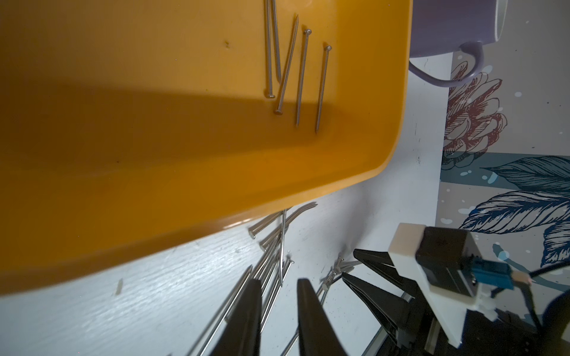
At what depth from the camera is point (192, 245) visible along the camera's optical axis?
12.9cm

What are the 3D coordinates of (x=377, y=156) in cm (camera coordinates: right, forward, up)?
(7.4, 15.4, 1.2)

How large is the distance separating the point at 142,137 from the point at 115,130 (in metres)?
0.01

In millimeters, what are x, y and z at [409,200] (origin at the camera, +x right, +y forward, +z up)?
(258, 402, -51)

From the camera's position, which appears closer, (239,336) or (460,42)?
(239,336)

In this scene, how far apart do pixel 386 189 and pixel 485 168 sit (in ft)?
1.37

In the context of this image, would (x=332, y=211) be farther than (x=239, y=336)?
Yes

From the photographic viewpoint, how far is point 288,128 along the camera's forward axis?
0.551 feet

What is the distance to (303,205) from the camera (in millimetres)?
195

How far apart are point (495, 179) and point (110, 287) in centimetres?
75.9

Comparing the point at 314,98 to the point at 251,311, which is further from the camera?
the point at 314,98

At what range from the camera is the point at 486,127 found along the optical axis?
508mm

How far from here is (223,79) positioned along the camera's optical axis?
0.416 feet

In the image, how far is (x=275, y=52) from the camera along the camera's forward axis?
0.15 meters

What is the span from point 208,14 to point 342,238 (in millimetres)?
241

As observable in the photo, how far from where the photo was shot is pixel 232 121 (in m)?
0.13

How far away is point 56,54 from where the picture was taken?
0.08 meters
